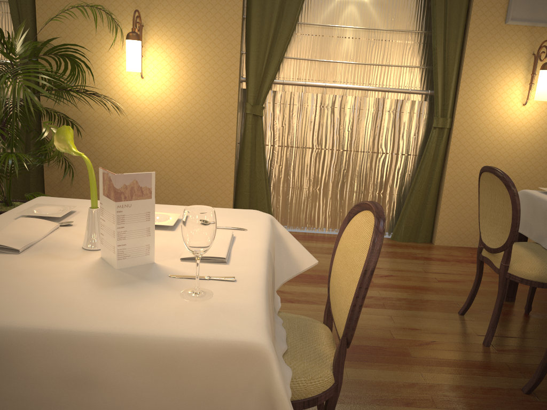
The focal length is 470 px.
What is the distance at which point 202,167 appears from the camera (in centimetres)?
411

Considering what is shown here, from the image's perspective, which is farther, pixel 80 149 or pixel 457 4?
pixel 80 149

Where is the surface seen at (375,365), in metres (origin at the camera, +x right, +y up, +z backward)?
(0.50, -0.79, -2.31)

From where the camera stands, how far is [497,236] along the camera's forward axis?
256 centimetres

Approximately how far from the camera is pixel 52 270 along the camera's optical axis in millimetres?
1303

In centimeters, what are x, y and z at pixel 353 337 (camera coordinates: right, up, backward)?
(44, -72, -256)

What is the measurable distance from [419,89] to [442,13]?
0.64 m

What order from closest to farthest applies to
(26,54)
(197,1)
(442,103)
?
(26,54), (197,1), (442,103)

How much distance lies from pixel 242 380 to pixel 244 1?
3.62 meters

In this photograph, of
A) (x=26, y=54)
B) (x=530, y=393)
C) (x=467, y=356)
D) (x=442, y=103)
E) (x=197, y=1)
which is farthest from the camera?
(x=442, y=103)

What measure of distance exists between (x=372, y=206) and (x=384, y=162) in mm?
2929

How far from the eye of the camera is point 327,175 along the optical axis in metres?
4.32

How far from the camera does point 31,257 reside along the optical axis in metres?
1.38

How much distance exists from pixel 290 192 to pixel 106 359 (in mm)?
3394

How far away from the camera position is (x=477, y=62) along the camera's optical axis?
3901 mm

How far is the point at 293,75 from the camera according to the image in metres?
4.15

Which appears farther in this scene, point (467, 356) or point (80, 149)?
point (80, 149)

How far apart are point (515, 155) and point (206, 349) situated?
3.87 metres

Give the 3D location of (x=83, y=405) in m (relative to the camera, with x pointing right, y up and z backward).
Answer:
(-0.42, -0.44, -1.05)

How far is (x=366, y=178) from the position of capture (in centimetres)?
432

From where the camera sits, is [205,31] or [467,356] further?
[205,31]

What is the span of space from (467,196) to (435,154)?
0.48 m

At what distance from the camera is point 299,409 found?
138cm
